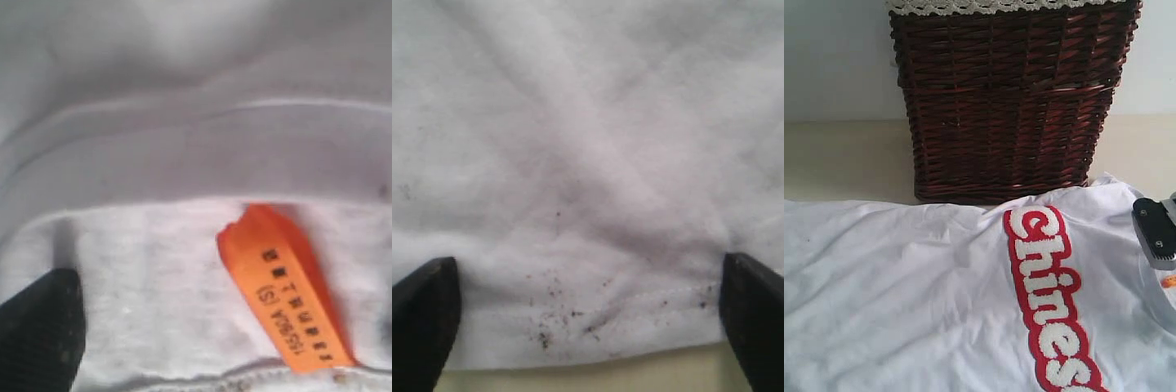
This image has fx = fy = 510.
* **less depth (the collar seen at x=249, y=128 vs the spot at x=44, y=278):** the collar seen at x=249, y=128
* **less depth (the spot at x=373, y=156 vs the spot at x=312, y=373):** the spot at x=373, y=156
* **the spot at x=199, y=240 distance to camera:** 11 cm
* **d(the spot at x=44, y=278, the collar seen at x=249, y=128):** 5 cm
